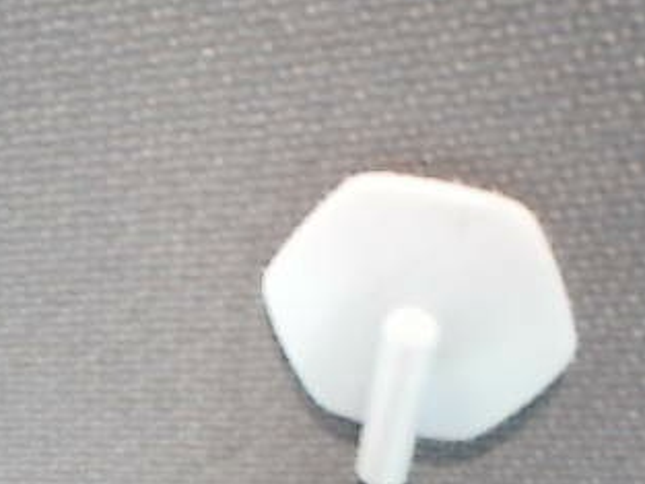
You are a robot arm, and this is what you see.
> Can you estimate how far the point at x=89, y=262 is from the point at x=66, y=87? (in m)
0.020 m
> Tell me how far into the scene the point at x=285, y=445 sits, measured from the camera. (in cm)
11.1 cm
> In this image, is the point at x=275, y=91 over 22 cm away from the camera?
No
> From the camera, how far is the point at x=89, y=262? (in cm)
10.5 cm
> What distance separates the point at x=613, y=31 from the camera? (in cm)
8.3 cm
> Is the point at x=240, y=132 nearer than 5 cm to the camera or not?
No
